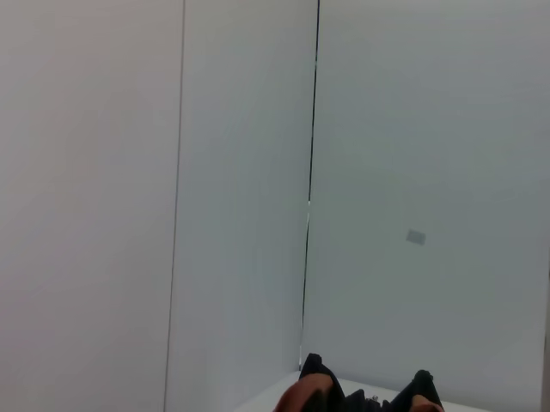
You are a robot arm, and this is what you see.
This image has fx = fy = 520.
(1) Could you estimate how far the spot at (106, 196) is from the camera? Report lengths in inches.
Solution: 20.8
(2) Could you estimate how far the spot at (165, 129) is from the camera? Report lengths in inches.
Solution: 23.9
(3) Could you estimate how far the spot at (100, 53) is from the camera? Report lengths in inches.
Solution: 20.2
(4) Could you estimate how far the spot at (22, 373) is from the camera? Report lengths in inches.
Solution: 17.8
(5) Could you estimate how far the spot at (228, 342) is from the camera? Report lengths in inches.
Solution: 30.1
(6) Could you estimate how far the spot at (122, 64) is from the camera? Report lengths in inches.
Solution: 21.3
